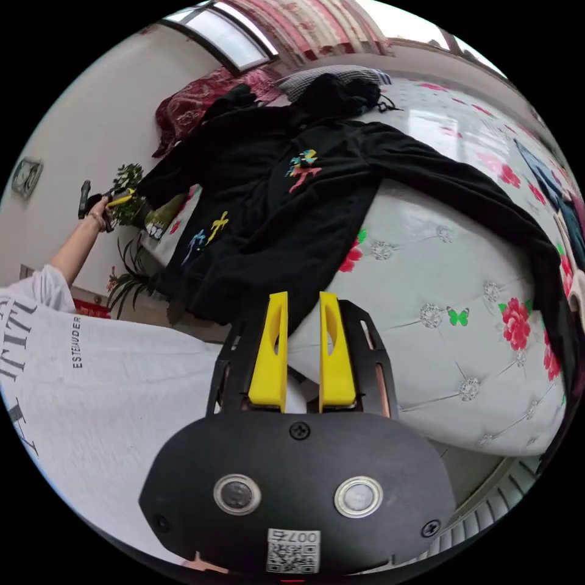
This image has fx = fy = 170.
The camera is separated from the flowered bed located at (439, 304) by 19 centimetres.
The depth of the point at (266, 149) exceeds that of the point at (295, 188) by 13 centimetres.
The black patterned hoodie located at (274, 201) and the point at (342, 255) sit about 23 centimetres from each other.
